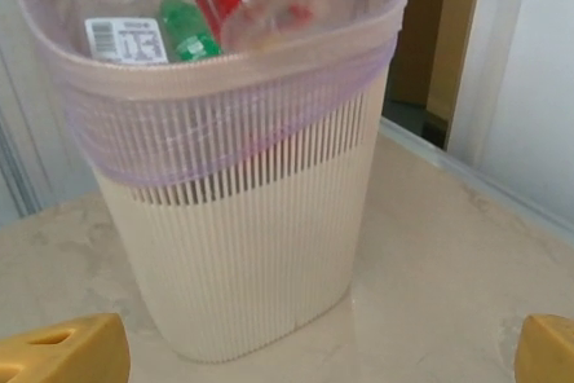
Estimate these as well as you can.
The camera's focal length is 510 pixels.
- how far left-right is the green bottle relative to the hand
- 10.9 cm to the left
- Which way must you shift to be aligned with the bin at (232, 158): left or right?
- Left
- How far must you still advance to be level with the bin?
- 20.3 cm
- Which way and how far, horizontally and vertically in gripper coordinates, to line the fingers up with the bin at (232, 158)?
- 5.5 cm to the left, 6.7 cm down
